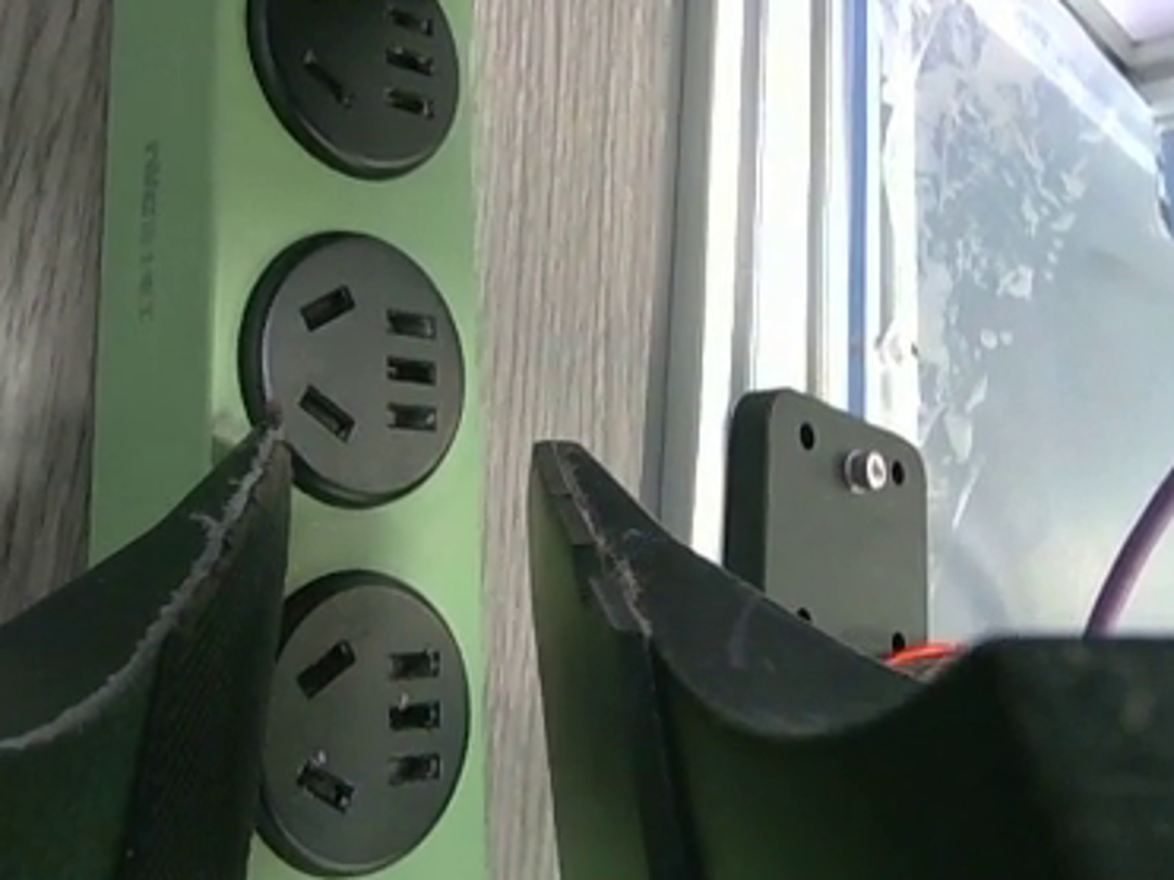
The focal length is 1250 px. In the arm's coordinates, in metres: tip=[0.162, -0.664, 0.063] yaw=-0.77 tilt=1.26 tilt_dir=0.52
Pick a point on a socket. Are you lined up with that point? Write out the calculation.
Socket: pixel (349, 337)
Spot straight below the gripper: (345, 461)
Gap right in the picture: about 0.000 m
Gap up in the picture: about 0.016 m
Picture right, in the arm's axes = (cos(yaw), sin(yaw)) = (cos(-0.77), sin(-0.77)) = (0.718, -0.696)
Picture up, in the arm's axes = (-sin(yaw), cos(yaw)) = (0.696, 0.718)
Move = gap right * picture right + gap up * picture up = 0.000 * (0.718, -0.696) + 0.016 * (0.696, 0.718) = (0.011, 0.011) m
Goal = tip + move = (0.162, -0.664) + (0.011, 0.011) = (0.173, -0.653) m
Length of the move = sqrt(0.011^2 + 0.011^2) = 0.016 m
Lined up (within 0.02 m)? 0.016 < 0.02, so yes
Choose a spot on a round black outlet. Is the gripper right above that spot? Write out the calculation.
Round black outlet: pixel (349, 36)
Spot straight below the gripper: (345, 461)
Gap right in the picture: about -0.003 m
Gap up in the picture: about 0.057 m
Picture right, in the arm's axes = (cos(yaw), sin(yaw)) = (cos(-0.77), sin(-0.77)) = (0.718, -0.696)
Picture up, in the arm's axes = (-sin(yaw), cos(yaw)) = (0.696, 0.718)
Move = gap right * picture right + gap up * picture up = -0.003 * (0.718, -0.696) + 0.057 * (0.696, 0.718) = (0.038, 0.043) m
Goal = tip + move = (0.162, -0.664) + (0.038, 0.043) = (0.200, -0.621) m
Length of the move = sqrt(0.038^2 + 0.043^2) = 0.057 m
Lined up (within 0.02 m)? 0.057 >= 0.02, so no
